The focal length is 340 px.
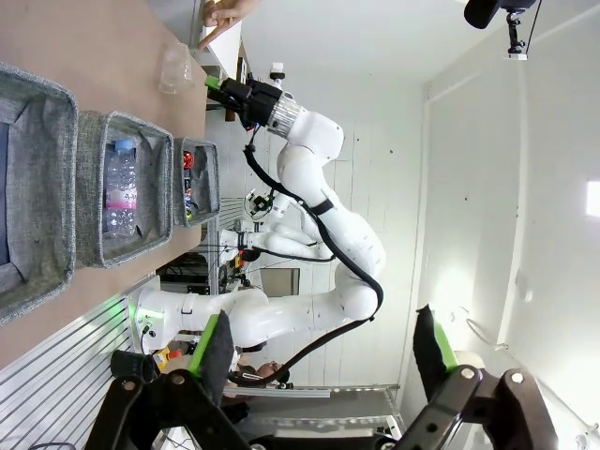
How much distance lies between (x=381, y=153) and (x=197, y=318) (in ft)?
10.153

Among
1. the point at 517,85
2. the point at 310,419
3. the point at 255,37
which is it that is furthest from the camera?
the point at 310,419

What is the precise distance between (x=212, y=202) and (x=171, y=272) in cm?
159.5

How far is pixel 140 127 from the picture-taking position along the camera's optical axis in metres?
0.519

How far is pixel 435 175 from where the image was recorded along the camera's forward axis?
10.898ft

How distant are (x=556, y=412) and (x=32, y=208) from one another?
229.8cm

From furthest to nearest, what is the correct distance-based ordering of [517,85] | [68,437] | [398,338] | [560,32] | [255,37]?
[398,338] → [255,37] → [517,85] → [560,32] → [68,437]

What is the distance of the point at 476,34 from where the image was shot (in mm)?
2095

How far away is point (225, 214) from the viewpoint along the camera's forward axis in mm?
2253

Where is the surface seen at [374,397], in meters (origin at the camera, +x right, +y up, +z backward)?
(0.892, -2.065, -3.824)

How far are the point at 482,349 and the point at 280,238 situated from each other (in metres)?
1.742

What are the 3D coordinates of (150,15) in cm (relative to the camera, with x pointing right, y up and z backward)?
(-33.2, 46.9, -58.3)

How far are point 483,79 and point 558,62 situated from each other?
91.9 cm

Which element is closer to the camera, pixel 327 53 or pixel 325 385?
pixel 327 53

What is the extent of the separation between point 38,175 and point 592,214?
6.717ft

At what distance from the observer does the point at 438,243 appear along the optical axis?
10.606 feet

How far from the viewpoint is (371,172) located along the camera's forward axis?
361.6cm

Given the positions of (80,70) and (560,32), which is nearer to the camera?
(80,70)

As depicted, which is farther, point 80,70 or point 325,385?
point 325,385

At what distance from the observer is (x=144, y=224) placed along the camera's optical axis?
0.658m

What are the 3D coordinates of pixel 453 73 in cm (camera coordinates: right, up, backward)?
(144.0, 150.5, -279.6)

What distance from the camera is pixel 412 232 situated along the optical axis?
3676 mm

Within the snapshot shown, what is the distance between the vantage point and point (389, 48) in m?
2.657
